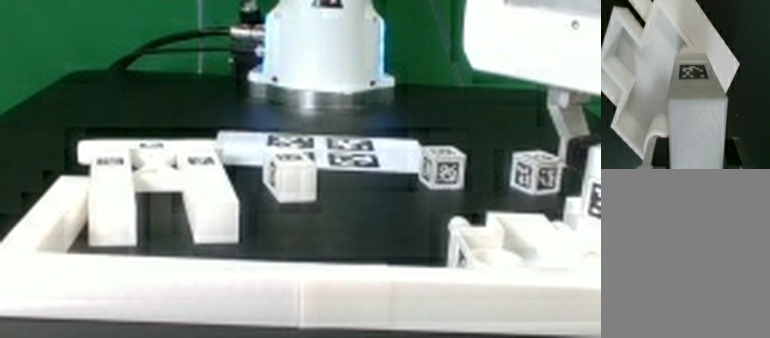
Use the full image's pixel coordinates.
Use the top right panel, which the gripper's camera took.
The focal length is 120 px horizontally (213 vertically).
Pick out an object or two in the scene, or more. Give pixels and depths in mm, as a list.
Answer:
- large white cross-shaped chair slab [642,71]: 163 mm
- tall white chair block [696,113]: 64 mm

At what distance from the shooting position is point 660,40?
6.12 inches

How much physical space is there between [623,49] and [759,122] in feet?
0.65

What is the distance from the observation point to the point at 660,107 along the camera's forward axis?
17.1 centimetres

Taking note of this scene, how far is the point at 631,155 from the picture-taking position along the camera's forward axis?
0.607 feet

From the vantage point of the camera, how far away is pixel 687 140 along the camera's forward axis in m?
0.07

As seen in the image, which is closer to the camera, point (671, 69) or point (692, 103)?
point (692, 103)

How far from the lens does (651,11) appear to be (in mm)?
127

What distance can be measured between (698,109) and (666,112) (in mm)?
115

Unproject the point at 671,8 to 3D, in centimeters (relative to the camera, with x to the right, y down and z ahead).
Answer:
(-1.6, -4.4, 12.4)

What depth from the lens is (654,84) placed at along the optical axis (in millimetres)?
165

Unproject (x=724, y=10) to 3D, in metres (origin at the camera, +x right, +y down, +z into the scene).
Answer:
(0.047, -0.051, 0.149)

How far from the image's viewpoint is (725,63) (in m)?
0.13

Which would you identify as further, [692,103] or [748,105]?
[748,105]

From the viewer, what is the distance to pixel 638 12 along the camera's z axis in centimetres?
14.1

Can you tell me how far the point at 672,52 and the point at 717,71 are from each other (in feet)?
0.20

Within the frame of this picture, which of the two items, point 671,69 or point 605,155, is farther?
point 605,155
